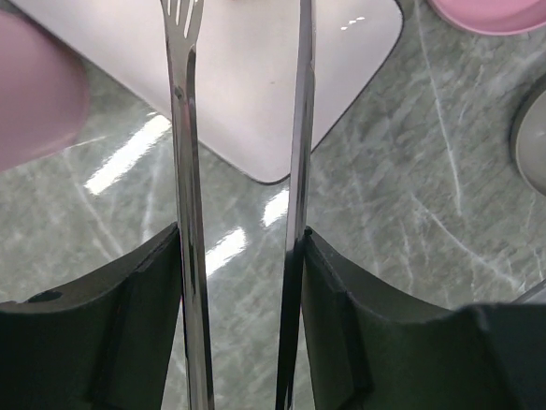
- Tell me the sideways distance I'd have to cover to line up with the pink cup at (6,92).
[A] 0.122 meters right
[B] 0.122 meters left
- [B]
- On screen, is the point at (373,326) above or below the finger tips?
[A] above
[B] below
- [B]
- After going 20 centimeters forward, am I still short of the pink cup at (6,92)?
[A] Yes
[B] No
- [B]
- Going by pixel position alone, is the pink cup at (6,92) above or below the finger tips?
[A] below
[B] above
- [B]
